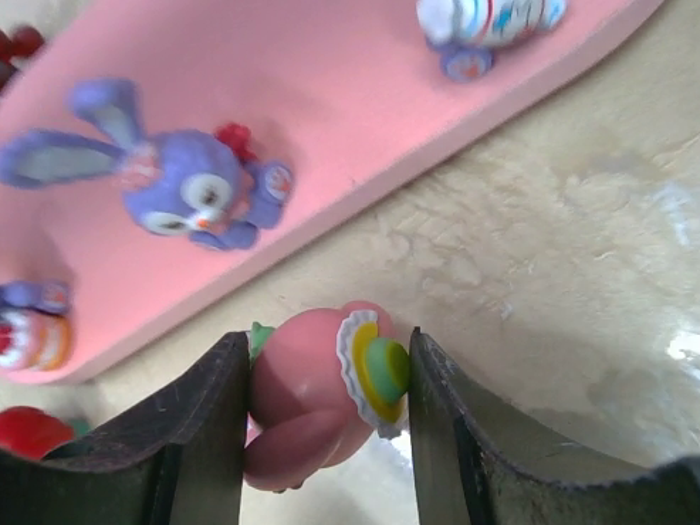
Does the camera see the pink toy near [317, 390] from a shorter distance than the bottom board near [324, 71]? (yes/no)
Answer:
yes
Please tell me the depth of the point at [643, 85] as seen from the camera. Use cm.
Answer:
17.7
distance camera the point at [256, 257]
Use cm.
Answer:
20.4
